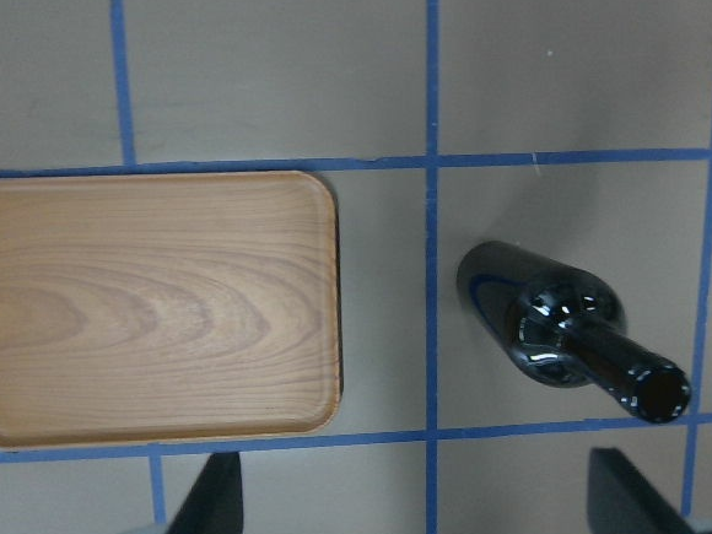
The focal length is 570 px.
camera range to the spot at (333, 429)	50.3 centimeters
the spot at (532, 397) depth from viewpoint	50.6 centimeters
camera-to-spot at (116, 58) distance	44.2 centimeters
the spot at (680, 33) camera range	45.4 centimeters
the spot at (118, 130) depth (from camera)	45.2 centimeters
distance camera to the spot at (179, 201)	46.2 centimeters
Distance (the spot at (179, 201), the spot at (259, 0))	17.0 centimeters
